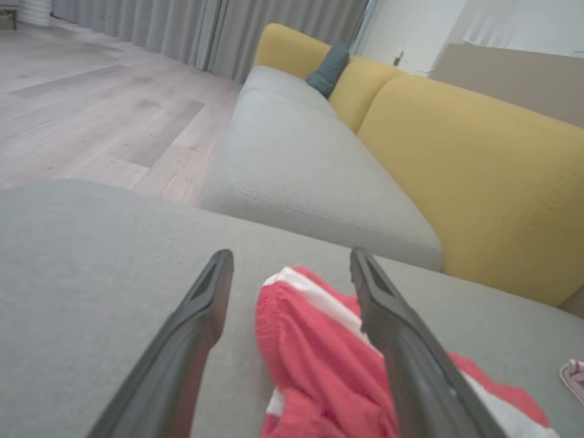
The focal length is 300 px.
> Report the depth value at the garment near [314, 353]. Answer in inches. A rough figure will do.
About 8 in.
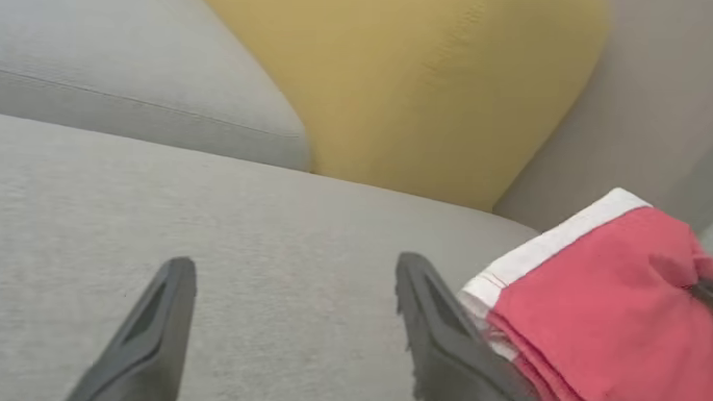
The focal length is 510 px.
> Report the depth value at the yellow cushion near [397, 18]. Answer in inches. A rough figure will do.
About 26 in.
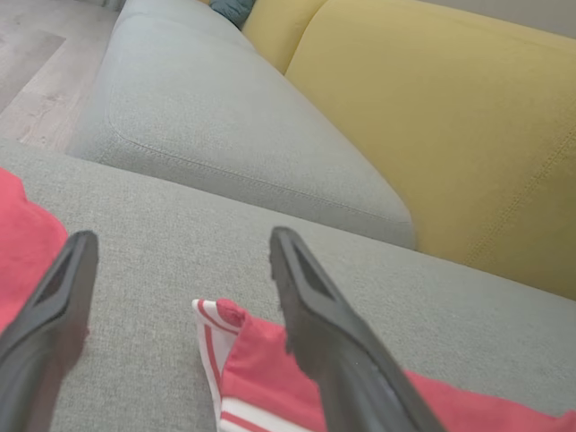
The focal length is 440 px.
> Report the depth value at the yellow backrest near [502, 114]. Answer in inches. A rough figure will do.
About 30 in.
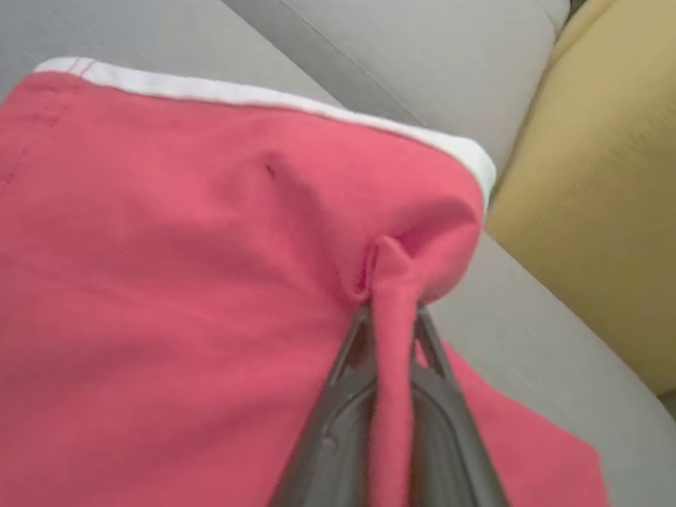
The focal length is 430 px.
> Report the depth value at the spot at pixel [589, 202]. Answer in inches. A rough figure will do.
About 16 in.
